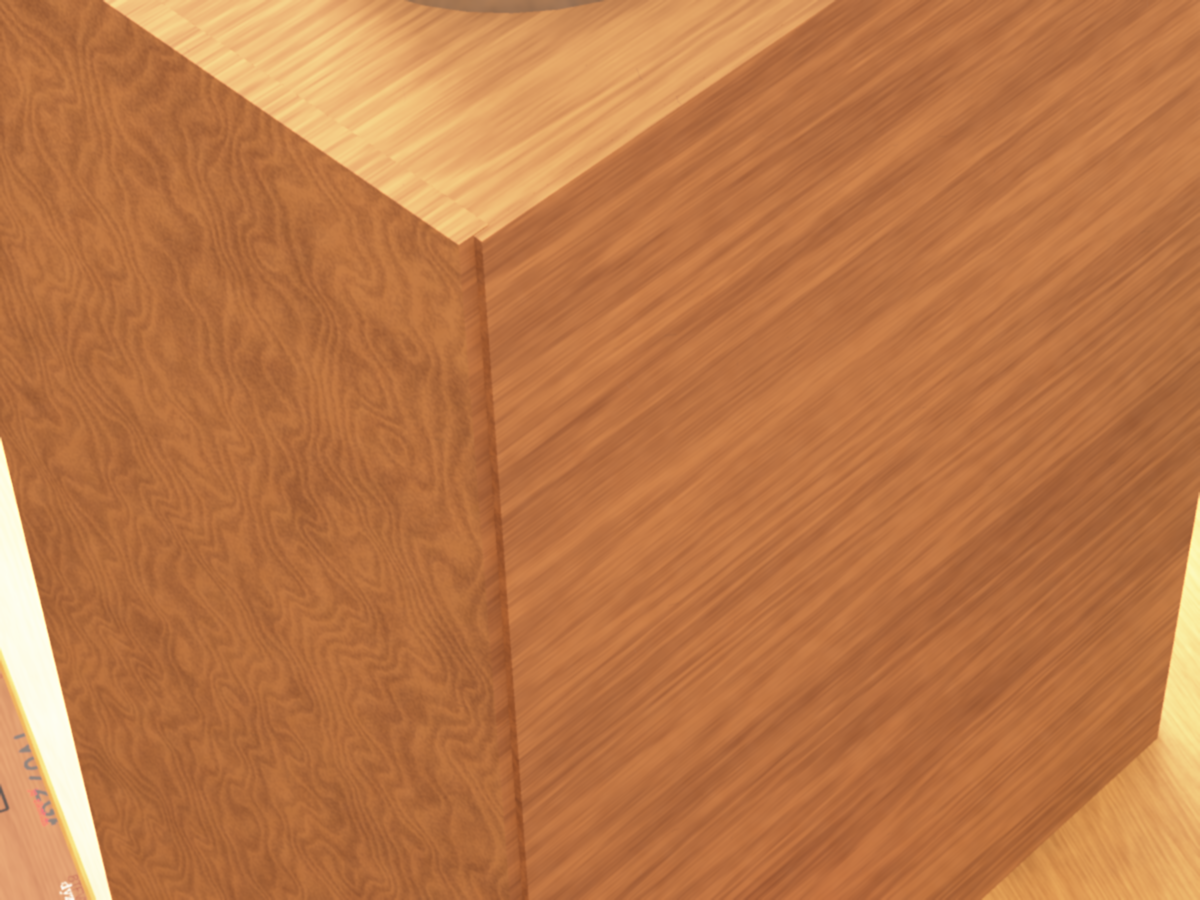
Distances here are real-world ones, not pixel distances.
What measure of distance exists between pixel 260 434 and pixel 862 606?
10.73 inches

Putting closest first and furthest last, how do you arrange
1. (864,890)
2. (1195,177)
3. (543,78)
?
1. (543,78)
2. (1195,177)
3. (864,890)

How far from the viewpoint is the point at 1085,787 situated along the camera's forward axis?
1.51 metres

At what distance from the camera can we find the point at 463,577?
1018 mm

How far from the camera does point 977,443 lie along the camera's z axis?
1.22 metres

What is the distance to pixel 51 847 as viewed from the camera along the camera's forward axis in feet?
7.96

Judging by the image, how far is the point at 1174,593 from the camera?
1464 mm

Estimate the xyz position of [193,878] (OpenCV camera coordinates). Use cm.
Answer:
(-18.3, 19.3, 139.2)

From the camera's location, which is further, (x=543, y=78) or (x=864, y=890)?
(x=864, y=890)

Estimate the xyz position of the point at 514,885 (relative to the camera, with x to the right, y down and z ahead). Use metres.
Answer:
(-0.031, 0.159, 1.134)

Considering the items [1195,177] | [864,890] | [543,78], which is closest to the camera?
[543,78]

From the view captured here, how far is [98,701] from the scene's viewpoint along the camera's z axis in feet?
4.45

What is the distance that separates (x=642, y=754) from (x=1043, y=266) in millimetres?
240

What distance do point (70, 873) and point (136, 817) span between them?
40.82 inches

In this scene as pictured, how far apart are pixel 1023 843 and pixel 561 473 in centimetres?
56.6

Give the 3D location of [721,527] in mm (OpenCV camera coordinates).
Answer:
(43, 27, 1099)

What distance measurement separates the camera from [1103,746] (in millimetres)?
1502

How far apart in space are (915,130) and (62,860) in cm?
152.4

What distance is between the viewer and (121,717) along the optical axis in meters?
1.34

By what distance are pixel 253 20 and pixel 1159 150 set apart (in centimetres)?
39.8

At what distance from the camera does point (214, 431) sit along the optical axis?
110.2 cm

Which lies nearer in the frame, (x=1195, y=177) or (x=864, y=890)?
(x=1195, y=177)

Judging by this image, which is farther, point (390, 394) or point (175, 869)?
point (175, 869)
